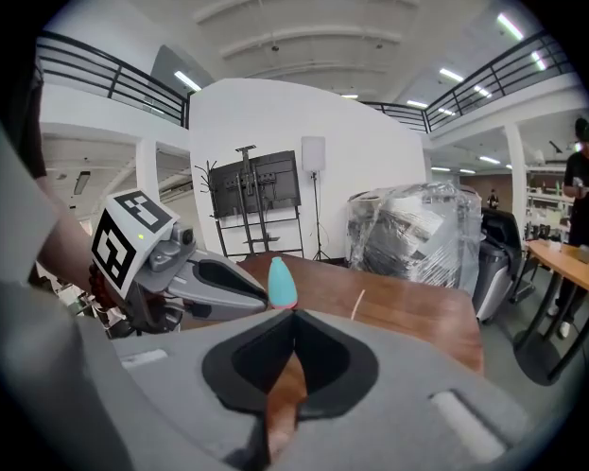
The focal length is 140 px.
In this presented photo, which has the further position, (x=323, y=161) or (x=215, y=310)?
(x=323, y=161)

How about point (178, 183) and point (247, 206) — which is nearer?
point (247, 206)

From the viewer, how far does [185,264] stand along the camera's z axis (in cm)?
12.9

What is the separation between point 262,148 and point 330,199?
1.107m

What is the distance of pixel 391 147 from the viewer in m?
1.593

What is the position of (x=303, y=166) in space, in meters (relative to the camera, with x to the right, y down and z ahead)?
(0.094, -0.770, 1.512)

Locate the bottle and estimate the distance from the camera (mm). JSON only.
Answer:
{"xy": [283, 284], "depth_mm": 367}

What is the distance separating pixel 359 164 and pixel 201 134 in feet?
7.883

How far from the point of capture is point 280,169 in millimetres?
1577

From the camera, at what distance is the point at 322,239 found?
1852 millimetres

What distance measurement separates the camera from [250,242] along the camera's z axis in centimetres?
169.0

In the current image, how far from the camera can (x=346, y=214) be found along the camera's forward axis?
177.0 cm

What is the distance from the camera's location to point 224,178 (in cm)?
161.0

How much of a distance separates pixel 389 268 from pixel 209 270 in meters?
0.672

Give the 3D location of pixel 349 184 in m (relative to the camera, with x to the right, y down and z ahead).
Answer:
(0.699, -0.648, 1.705)

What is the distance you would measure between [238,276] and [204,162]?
239.9 centimetres

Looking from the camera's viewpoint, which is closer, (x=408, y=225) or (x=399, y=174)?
(x=408, y=225)

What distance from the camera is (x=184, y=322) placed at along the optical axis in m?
0.335
